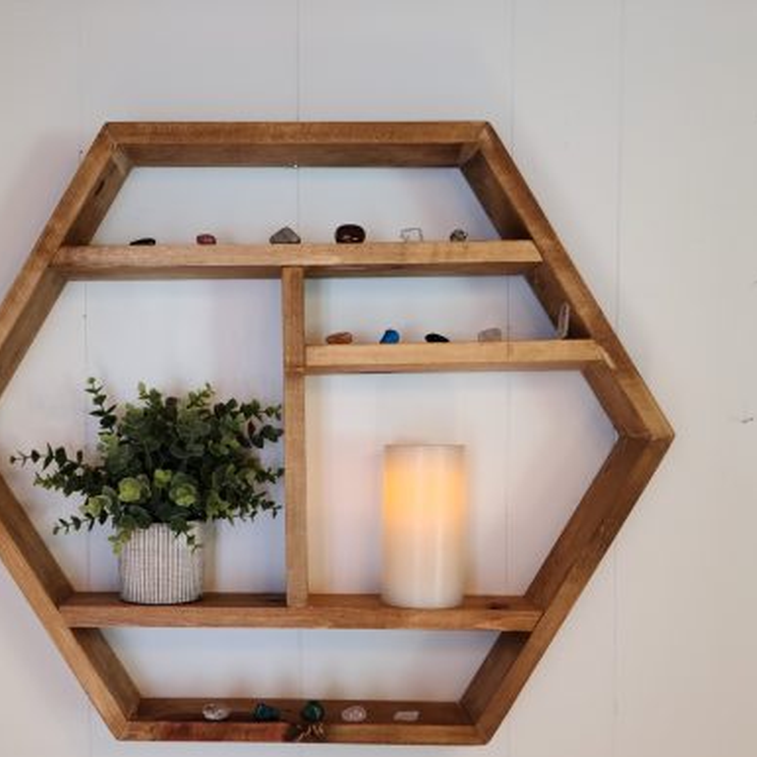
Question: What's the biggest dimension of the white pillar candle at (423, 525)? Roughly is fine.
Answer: about 147mm

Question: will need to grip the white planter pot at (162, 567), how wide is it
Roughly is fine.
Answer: about 76mm

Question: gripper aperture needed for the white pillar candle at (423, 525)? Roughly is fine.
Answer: about 75mm

